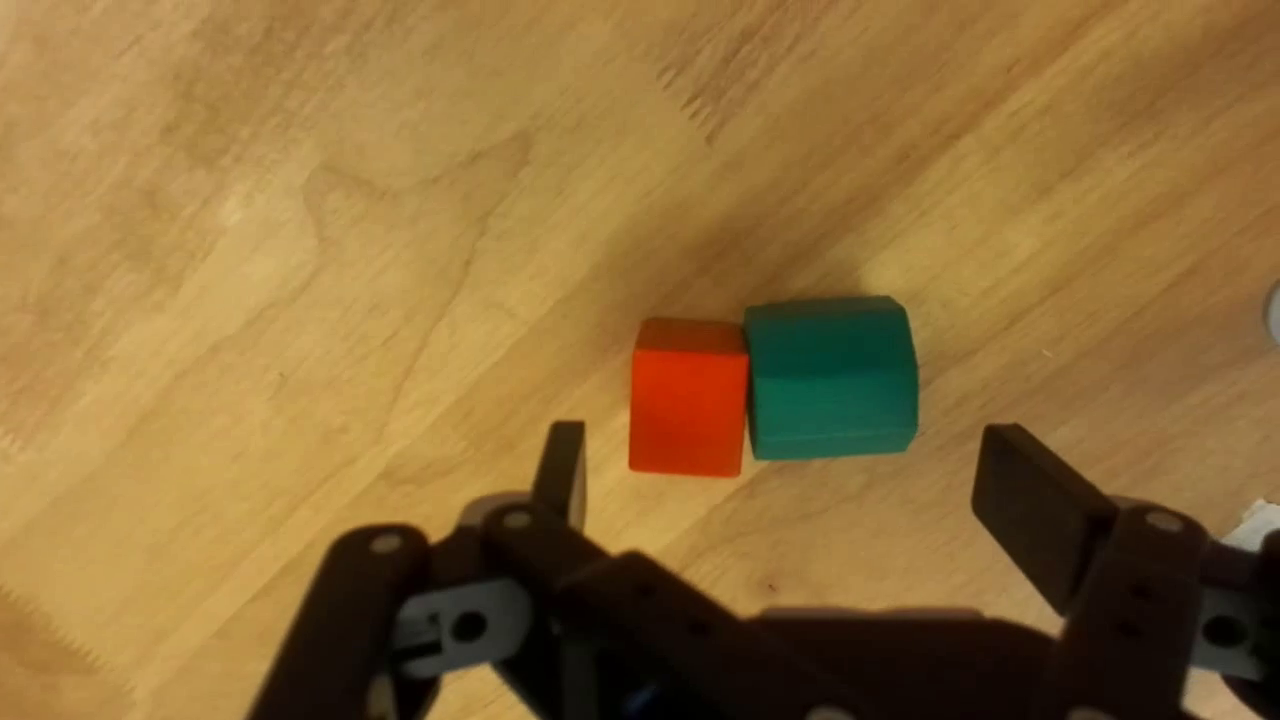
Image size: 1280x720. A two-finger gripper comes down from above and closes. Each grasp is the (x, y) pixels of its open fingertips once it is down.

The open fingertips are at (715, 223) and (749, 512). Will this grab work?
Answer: Yes

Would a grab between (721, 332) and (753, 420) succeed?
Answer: No

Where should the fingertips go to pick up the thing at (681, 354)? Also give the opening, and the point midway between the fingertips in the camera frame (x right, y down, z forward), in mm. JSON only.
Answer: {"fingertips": [[748, 266], [769, 471]], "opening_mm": 58, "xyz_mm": [31, 2, 198]}

